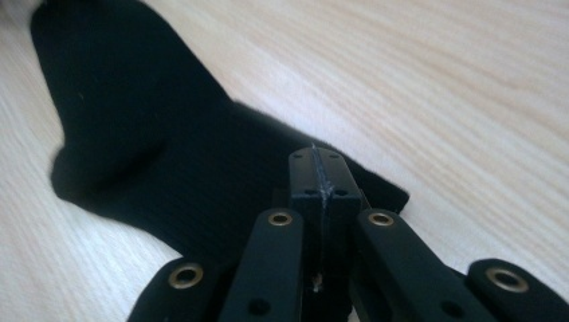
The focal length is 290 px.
The dark fabric @ (167,161) has a depth from the camera of 12.9 centimeters.
Pixel (517,32) has a depth from the camera of 17.7 centimeters.
Pixel (67,216) has a depth from the camera of 13.1 centimeters.
Pixel (224,27) has a depth from the camera of 19.5 centimeters.
Pixel (281,146) has a depth from the camera of 13.4 centimeters.
Pixel (352,149) has a depth from the camera of 14.2 centimeters.
In this image, the depth of pixel (460,156) is roughly 13.8 centimeters.
